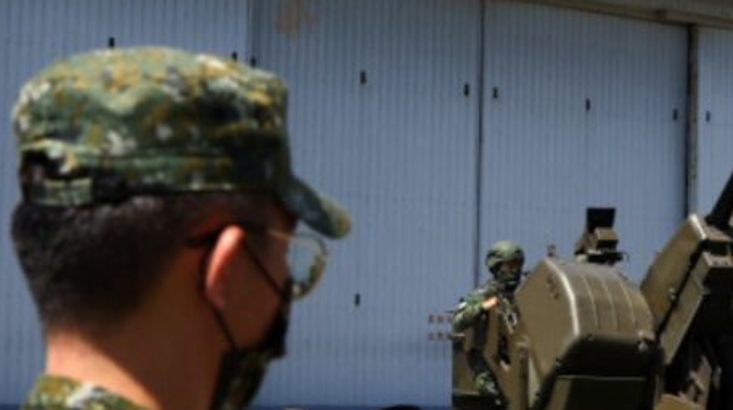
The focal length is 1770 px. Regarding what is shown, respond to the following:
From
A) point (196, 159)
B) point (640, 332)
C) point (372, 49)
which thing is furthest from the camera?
point (372, 49)

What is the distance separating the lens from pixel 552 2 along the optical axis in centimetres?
2795

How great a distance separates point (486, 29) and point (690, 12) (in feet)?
13.0

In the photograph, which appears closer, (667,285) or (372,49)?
(667,285)

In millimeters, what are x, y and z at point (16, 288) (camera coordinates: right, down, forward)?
(-4443, 1062, 22445)

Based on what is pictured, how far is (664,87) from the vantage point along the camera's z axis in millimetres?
29241

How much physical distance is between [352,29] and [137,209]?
24376 mm

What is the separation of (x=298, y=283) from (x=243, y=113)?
10.3 inches

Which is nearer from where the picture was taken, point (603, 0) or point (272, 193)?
point (272, 193)

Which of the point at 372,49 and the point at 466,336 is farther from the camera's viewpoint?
the point at 372,49

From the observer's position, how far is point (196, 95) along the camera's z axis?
178 cm

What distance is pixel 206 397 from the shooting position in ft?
6.09

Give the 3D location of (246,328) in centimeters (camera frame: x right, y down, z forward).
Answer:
(-13, 13, 186)

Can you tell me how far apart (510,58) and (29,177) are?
25911mm

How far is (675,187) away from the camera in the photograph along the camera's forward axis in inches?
1154

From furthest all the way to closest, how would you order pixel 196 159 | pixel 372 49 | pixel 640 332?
pixel 372 49, pixel 640 332, pixel 196 159

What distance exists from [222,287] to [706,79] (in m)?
28.4

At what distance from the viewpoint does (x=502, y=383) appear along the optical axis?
35.6 ft

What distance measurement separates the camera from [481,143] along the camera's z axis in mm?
27132

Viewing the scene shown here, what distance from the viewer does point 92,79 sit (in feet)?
5.92

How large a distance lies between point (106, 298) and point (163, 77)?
23 cm

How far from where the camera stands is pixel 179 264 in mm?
1793

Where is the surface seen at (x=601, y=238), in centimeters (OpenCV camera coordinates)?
(149, 21, 1122)
